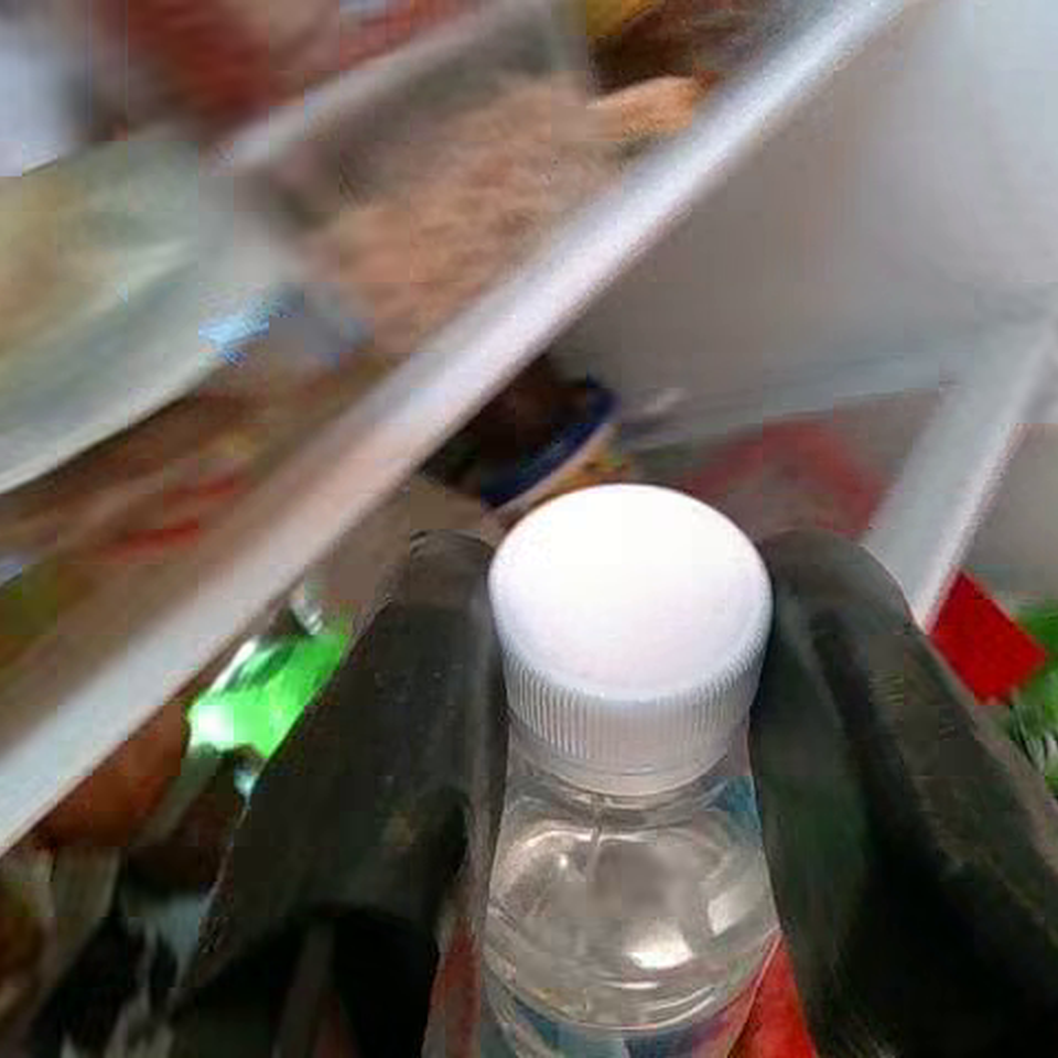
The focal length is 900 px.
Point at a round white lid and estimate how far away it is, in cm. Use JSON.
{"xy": [631, 596], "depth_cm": 8.4}
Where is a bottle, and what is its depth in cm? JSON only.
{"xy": [631, 913], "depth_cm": 10.4}
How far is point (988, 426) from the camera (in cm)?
35.9
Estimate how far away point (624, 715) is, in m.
0.077
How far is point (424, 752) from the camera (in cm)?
6.2
